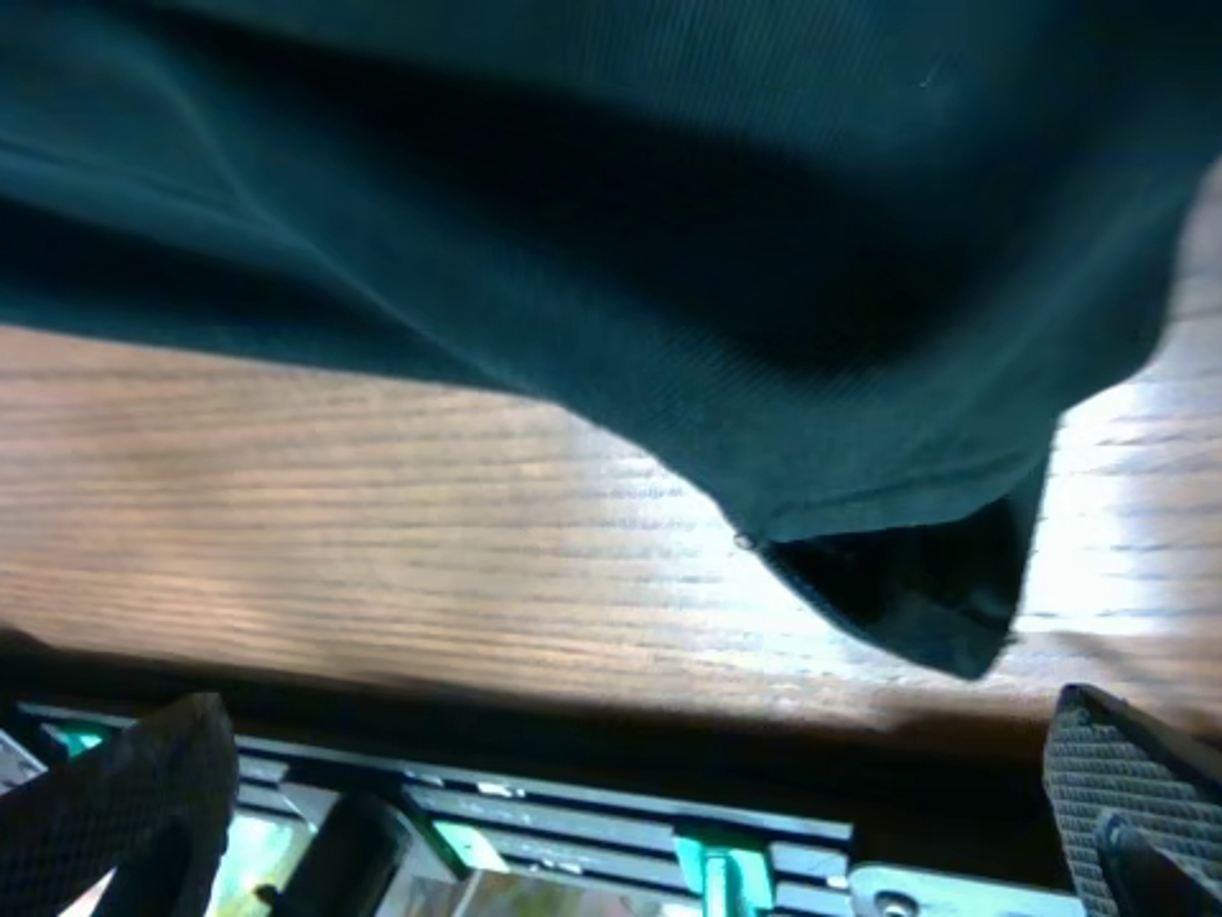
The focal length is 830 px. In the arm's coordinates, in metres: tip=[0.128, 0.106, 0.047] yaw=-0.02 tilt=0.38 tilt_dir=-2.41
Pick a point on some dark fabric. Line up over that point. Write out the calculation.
Dark fabric: at (775, 227)
Where the gripper would land: (741, 430)
Error right in the picture ≈ 0.003 m
Error up in the picture ≈ 0.042 m
Picture right, in the arm's axes = (cos(yaw), sin(yaw)) = (cos(-0.02), sin(-0.02)) = (1.000, -0.020)
Picture up, in the arm's axes = (-sin(yaw), cos(yaw)) = (0.020, 1.000)
Move = error right × picture right + error up × picture up = 0.003 × (1.000, -0.020) + 0.042 × (0.020, 1.000) = (0.004, 0.042) m
Goal = tip + move = (0.128, 0.106) + (0.004, 0.042) = (0.132, 0.148) m
Distance to move = √(0.004² + 0.042²) = 0.042 m
Lined up already (within 0.02 m)? 0.042 ≥ 0.02, so no
